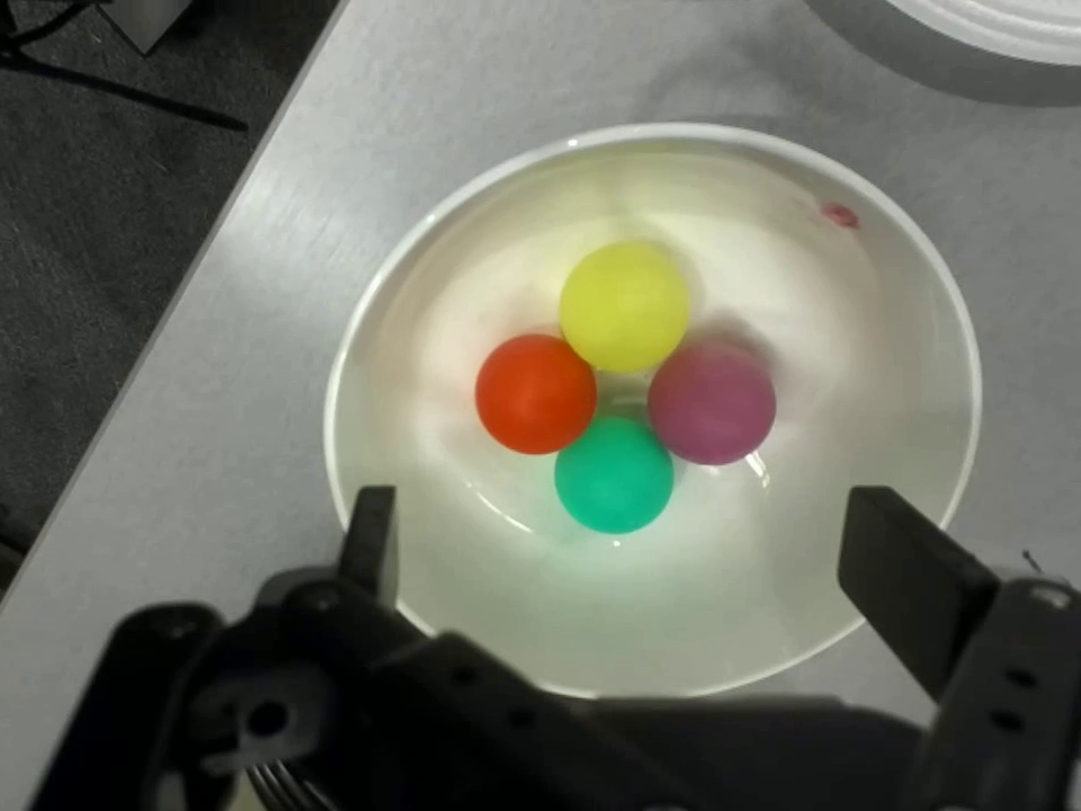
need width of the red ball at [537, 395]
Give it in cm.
4 cm, roughly.

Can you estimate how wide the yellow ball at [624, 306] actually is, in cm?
Just about 4 cm.

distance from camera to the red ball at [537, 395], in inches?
I'd estimate 10 in.

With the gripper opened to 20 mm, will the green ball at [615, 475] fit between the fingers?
nope

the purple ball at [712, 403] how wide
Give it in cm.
Around 4 cm, I'd say.

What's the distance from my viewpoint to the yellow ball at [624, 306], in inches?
10 in, roughly.

